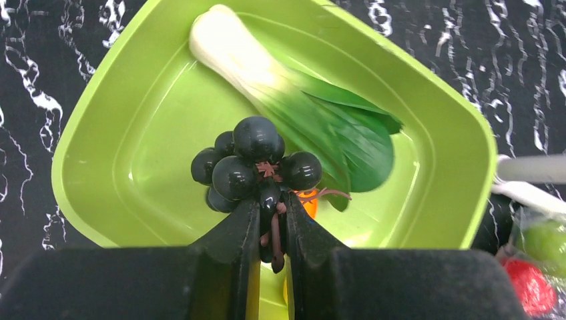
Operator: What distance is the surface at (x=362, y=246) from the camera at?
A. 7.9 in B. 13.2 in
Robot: B
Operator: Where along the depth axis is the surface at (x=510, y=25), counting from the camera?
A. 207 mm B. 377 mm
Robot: B
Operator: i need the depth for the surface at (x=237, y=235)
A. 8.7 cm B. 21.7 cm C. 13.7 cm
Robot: A
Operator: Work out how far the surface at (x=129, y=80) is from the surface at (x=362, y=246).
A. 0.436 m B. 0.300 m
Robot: B
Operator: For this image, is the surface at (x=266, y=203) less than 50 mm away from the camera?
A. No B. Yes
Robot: A
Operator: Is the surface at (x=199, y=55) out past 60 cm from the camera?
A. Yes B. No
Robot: B
